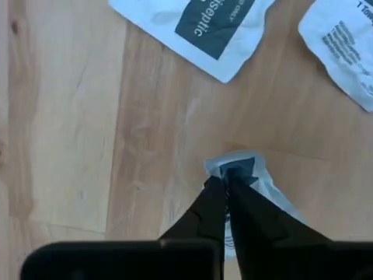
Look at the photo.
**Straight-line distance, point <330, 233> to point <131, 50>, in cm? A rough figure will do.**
11 centimeters.

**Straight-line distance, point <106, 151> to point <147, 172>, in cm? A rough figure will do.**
2 centimeters.

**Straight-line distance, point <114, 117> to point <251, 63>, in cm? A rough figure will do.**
6 centimeters.

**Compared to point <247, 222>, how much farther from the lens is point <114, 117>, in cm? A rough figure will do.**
3 centimeters.

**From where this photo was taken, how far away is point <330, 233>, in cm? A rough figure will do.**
10 centimeters.

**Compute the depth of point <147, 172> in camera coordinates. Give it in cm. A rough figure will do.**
10 centimeters.

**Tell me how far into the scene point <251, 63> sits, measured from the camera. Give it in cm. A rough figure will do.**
9 centimeters.

